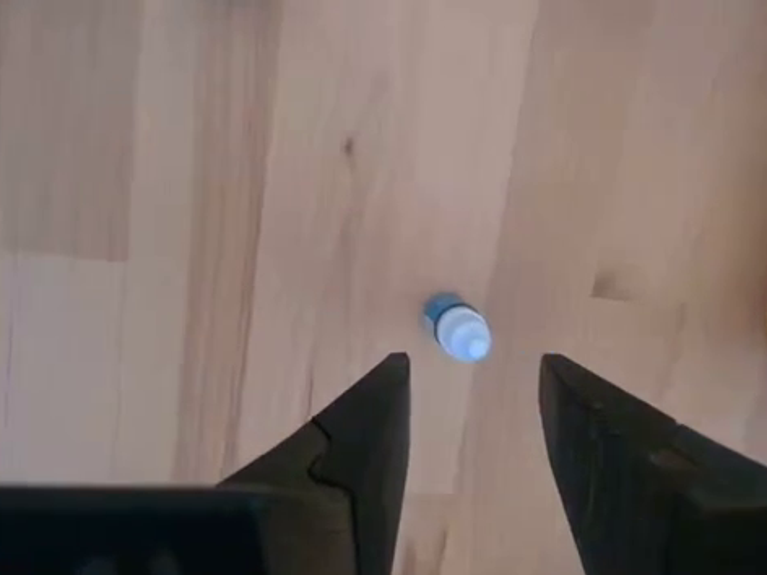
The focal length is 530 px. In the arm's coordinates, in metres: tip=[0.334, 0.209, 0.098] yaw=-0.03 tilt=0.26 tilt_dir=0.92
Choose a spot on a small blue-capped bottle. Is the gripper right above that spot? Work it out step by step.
Small blue-capped bottle: pixel (459, 327)
Going straight down, the gripper lands at: (405, 301)
Offset right in the picture ~ 0.014 m
Offset up in the picture ~ -0.005 m
Picture right, in the arm's axes = (cos(yaw), sin(yaw)) = (cos(-0.03), sin(-0.03)) = (1.000, -0.030)
Picture up, in the arm's axes = (-sin(yaw), cos(yaw)) = (0.030, 1.000)
Move = offset right * picture right + offset up * picture up = 0.014 * (1.000, -0.030) + (-0.005) * (0.030, 1.000) = (0.014, -0.005) m
New position = tip + move = (0.334, 0.209) + (0.014, -0.005) = (0.348, 0.204) m
Distance to move = sqrt(0.014**2 + (-0.005)**2) = 0.015 m
Lined up (within 0.02 m)? 0.015 < 0.02, so yes
